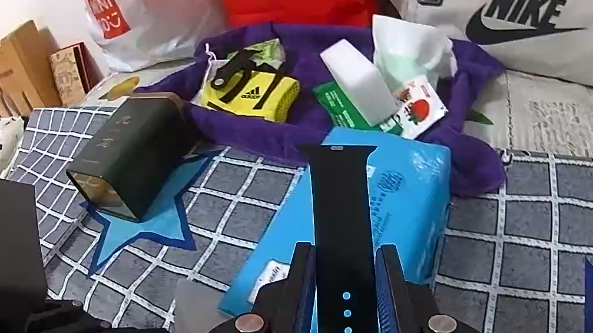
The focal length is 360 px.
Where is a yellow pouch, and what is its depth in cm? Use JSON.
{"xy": [250, 95], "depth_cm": 37.7}
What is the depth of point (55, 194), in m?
0.336
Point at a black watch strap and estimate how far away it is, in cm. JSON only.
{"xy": [344, 280], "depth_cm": 11.2}
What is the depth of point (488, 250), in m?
0.231
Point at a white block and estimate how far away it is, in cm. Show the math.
Pixel: (356, 80)
Endpoints: (344, 93), (377, 68)
Span in pixels = √((377 - 344)² + (93 - 68)²) = 41 px
Actual span ≈ 3.4 cm
Distance from the camera = focal length × actual span / span in pixels = 360 × 3.4 / 41 = 29.9 cm
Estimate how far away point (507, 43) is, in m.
0.369
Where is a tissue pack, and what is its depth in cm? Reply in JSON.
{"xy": [397, 209], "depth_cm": 19.9}
